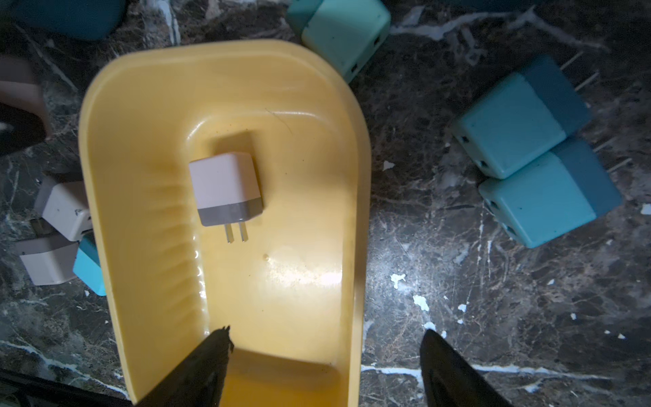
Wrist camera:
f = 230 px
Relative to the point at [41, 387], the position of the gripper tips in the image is higher.
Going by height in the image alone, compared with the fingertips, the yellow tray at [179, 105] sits higher.
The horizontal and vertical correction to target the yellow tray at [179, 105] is 3.8 in left and 3.0 in up.
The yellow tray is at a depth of 5.9 in.
